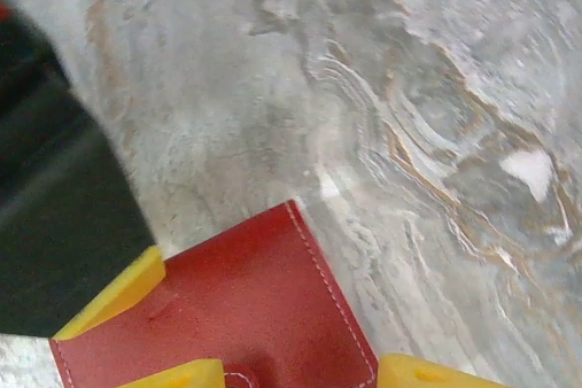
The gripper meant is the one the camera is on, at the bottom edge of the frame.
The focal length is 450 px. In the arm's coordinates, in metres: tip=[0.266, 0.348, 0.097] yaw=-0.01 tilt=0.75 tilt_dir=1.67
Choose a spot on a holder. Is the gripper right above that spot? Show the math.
Holder: at (238, 300)
Going straight down, the gripper lands at: (320, 365)
Gap right in the picture ≈ -0.028 m
Gap up in the picture ≈ 0.023 m
Picture right, in the arm's axes = (cos(yaw), sin(yaw)) = (cos(-0.01), sin(-0.01)) = (1.000, -0.010)
Picture up, in the arm's axes = (-sin(yaw), cos(yaw)) = (0.010, 1.000)
Move = gap right * picture right + gap up * picture up = -0.028 * (1.000, -0.010) + 0.023 * (0.010, 1.000) = (-0.028, 0.023) m
New position = tip + move = (0.266, 0.348) + (-0.028, 0.023) = (0.238, 0.371) m
Length of the move = sqrt((-0.028)^2 + 0.023^2) = 0.036 m
Lined up (within 0.02 m)? 0.036 >= 0.02, so no
